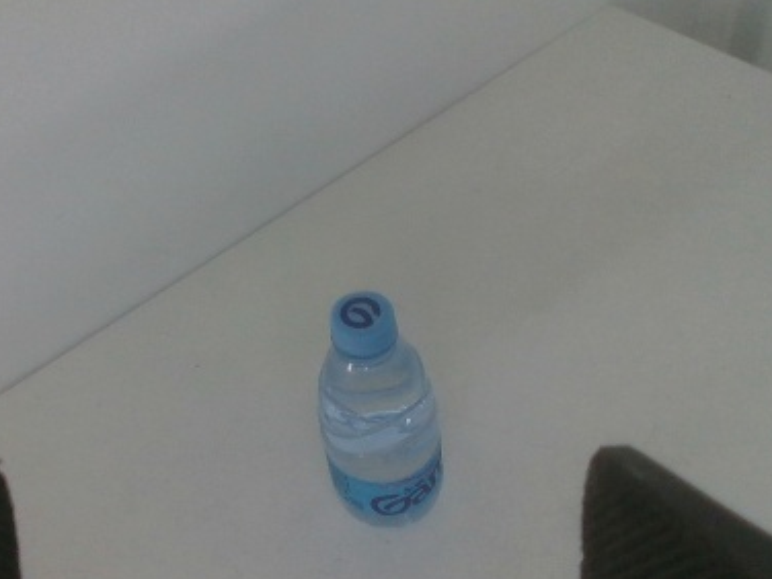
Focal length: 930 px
What width must the gripper clear to close on the bottle?
62 millimeters.
